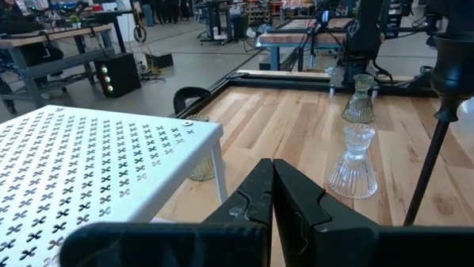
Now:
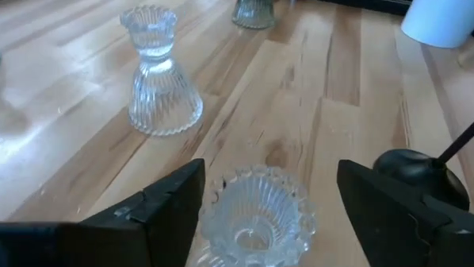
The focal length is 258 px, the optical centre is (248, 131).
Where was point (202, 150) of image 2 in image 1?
[393, 205]
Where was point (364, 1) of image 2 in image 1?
[430, 93]
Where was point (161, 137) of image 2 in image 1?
[361, 199]
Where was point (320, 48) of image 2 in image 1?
[420, 132]
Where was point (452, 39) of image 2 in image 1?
out of view
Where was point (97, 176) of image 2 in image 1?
hidden
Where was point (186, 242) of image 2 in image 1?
on the gripper
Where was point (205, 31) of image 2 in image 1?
[332, 128]
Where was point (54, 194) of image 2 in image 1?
hidden
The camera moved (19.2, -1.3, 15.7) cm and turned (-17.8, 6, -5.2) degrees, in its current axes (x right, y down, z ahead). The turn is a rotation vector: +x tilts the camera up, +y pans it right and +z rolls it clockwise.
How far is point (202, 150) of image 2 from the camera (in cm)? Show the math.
Same point in image 1: (393, 205)
Lens distortion: small
Without the rotation = (393, 205) rotated by (17.8, -6, 5.2) degrees = (351, 132)
Disparity in x = 351 - 202 = 149 px
Pixels from centre = 351 - 248 = 103 px
Depth = (focal length × move right - pixels from centre × move ahead) / disparity = (258 × 19.2 - 103 × 15.7) / 149 = (4953.6 - 1617.1) / 149 = 3336.5 / 149 = 22.4 cm
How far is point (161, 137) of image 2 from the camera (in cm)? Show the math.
Same point in image 1: (361, 199)
Lens distortion: small
Without the rotation = (361, 199) rotated by (17.8, -6, 5.2) degrees = (324, 124)
Disparity in x = 324 - 161 = 163 px
Pixels from centre = 324 - 248 = 76 px
Depth = (focal length × move right - pixels from centre × move ahead) / disparity = (258 × 19.2 - 76 × 15.7) / 163 = (4953.6 - 1193.2) / 163 = 3760.4 / 163 = 23.1 cm
